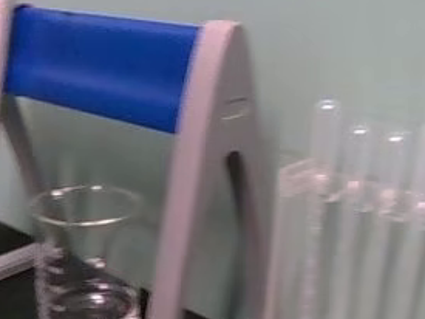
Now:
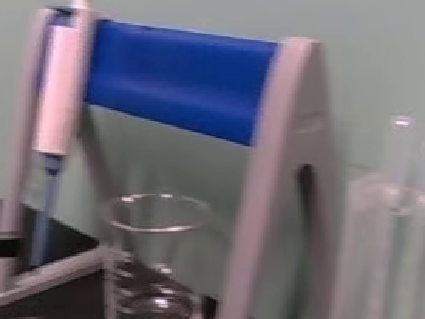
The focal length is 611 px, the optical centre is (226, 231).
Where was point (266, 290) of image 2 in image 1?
[203, 282]
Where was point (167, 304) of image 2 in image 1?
[103, 299]
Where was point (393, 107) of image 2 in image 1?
[317, 92]
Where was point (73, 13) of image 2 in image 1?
out of view
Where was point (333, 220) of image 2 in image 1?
[265, 208]
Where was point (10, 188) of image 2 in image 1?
out of view
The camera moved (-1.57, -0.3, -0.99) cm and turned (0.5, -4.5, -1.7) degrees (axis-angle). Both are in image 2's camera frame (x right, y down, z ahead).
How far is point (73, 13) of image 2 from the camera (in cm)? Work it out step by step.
In image 1: out of view, so can't triangulate
Depth ≈ 48.2 cm
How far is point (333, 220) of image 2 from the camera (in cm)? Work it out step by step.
In image 1: (265, 208)
Lens distortion: small
Without the rotation = (265, 208) rotated by (-0.5, 4.5, 1.7) degrees = (314, 215)
Shift in x = 314 - 333 = -19 px
Pixels from centre = 314 - 226 = 88 px
Depth = (focal length · move right - pixels from centre · move ahead) / shift = (611 · (-1.57) - 88 · (-0.99)) / (-19) = (-959.27 - (-87.12)) / (-19) = -872.15 / (-19) = 45.9 cm
